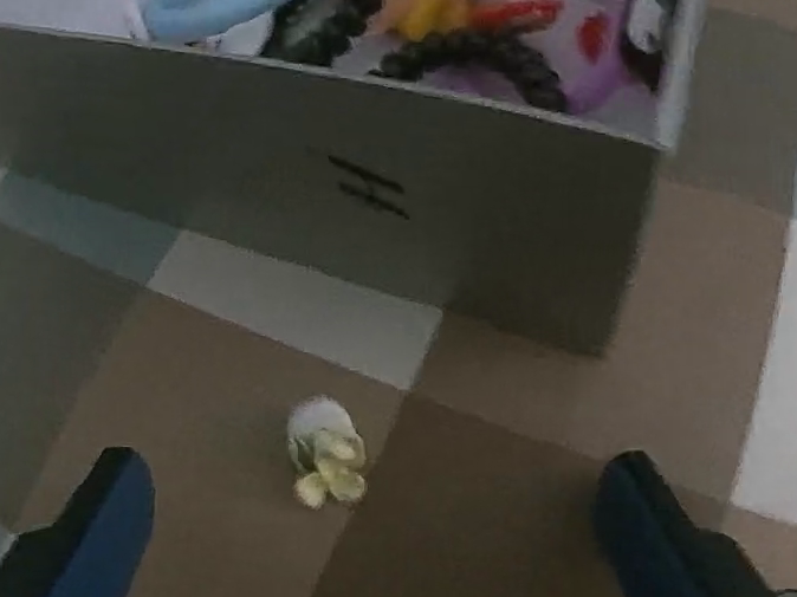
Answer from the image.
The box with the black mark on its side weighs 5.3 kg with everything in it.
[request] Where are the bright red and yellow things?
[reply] Inside the open box
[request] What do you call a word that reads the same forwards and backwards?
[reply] A word that reads the same both ways is called a palindrome.
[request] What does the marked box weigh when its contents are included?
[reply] It weighs 5.3 kg with its contents.
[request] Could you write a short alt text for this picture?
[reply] A gripper hovers over a checked surface with an open box of colourful items and a small pale object.
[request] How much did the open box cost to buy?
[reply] I can't tell the price of the box from a photo.
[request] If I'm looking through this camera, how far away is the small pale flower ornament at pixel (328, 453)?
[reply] 5 inches
